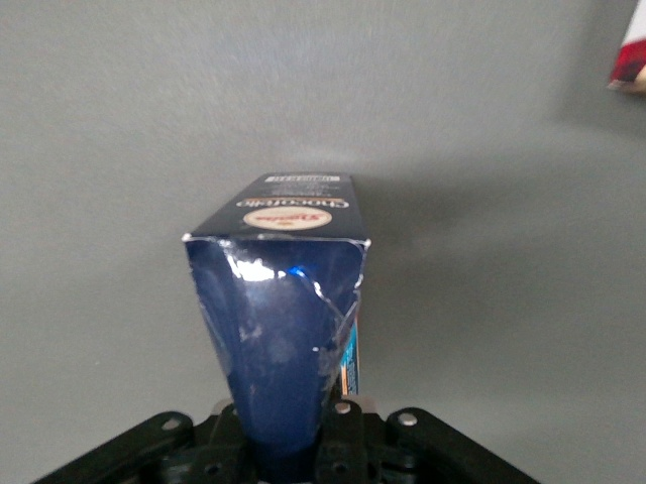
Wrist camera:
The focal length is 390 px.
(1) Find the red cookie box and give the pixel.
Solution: (x=630, y=55)
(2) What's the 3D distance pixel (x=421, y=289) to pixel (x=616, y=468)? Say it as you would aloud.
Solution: Twenty-three centimetres.
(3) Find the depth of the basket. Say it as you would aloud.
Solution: Not found.
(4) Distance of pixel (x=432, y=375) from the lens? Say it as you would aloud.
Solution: Twenty-eight centimetres.
